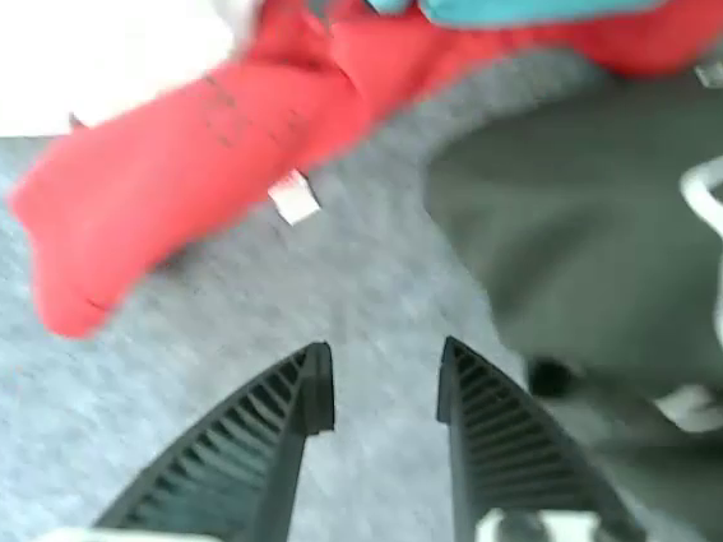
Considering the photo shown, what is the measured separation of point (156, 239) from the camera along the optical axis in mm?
179

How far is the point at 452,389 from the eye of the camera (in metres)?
0.114

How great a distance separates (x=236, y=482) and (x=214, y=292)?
150 mm

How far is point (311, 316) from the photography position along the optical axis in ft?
0.739

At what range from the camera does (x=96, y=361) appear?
0.240 meters

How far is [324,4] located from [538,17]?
7.1cm

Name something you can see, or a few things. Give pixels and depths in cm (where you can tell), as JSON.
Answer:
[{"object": "black shirt", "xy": [599, 239]}, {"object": "red shirt", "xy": [180, 174], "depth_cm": 17.9}]

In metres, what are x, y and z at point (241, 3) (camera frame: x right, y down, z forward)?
(-0.041, -0.092, 0.198)

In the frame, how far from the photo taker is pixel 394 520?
221 mm

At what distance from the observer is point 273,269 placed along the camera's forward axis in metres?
0.228

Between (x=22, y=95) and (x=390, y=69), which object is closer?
(x=390, y=69)

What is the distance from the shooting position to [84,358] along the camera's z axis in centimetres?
24.1

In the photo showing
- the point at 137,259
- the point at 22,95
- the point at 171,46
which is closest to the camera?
the point at 137,259

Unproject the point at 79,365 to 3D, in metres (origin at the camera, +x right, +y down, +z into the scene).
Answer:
(-0.117, 0.039, 0.241)

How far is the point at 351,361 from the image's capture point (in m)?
0.223

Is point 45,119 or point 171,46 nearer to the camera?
point 171,46

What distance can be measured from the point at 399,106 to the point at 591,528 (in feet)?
0.567

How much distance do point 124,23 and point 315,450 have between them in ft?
0.561
